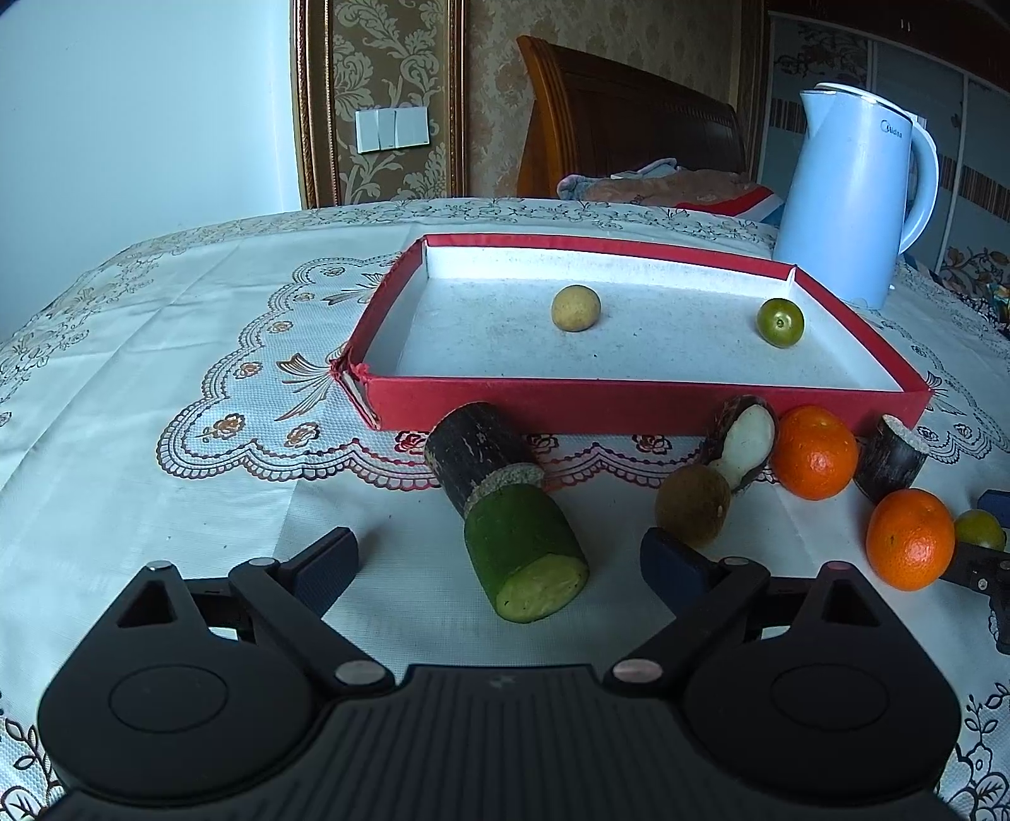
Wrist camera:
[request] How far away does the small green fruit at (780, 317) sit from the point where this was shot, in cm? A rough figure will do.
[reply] Looks like 26 cm.
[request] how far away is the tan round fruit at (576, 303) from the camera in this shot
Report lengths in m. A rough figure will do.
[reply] The depth is 0.27 m.
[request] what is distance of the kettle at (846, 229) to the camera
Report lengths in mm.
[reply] 355 mm or so.
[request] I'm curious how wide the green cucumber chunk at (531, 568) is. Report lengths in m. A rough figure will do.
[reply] Around 0.03 m, I'd say.
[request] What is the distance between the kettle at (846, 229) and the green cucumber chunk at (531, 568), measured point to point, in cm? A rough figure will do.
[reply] The distance is about 48 cm.
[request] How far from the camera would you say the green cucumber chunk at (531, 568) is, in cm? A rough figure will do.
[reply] 12 cm, roughly.
